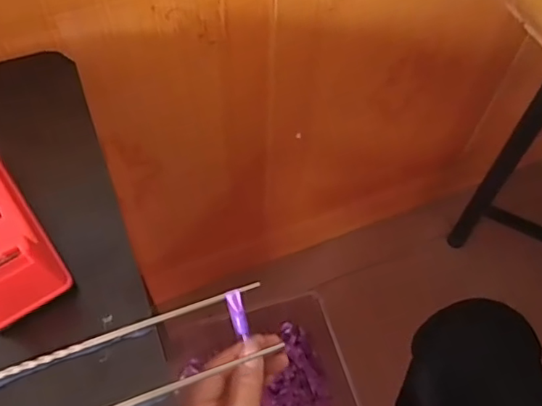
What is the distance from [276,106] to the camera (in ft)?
2.568

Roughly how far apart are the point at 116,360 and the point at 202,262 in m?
0.630

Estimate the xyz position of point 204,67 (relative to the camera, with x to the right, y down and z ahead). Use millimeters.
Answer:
(-79, -163, 658)

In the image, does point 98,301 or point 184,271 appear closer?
point 98,301

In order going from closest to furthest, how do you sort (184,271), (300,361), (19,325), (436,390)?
(19,325)
(436,390)
(184,271)
(300,361)

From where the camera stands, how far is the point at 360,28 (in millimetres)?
713

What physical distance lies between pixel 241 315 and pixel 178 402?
7.3 centimetres

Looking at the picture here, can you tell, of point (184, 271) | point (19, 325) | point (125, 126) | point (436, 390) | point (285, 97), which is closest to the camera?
point (19, 325)

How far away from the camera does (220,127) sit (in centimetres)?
77.4

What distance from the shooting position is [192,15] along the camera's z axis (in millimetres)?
589

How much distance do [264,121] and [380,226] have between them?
0.663m

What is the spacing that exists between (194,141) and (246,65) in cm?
14.5

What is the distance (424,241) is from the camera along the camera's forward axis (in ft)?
4.426

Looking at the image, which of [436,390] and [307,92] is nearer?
[436,390]

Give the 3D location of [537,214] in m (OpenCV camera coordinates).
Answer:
(0.720, 0.030, 1.477)

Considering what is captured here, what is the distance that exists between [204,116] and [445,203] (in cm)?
76.4

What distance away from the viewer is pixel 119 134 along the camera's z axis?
70.9 centimetres

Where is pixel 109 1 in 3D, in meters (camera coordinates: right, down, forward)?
(-0.159, -0.200, 0.542)

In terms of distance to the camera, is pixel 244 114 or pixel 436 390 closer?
pixel 436 390

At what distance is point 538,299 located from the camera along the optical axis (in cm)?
122.2

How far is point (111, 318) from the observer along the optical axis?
0.387m

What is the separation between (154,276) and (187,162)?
0.813 feet

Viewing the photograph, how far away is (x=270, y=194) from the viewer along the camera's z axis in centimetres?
98.6
